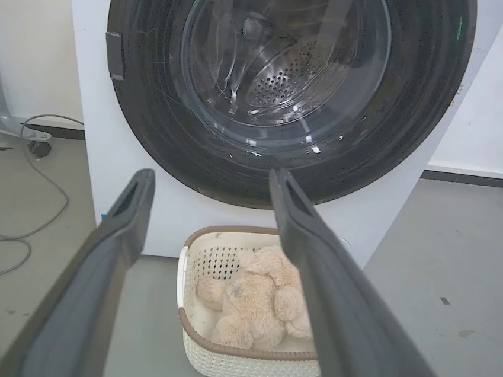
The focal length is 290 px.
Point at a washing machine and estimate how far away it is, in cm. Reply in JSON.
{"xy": [290, 61], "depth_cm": 47.8}
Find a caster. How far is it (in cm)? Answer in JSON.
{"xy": [39, 149], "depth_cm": 98.9}
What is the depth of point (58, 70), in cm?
98.4
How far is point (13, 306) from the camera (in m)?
0.562
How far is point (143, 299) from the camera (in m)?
0.608
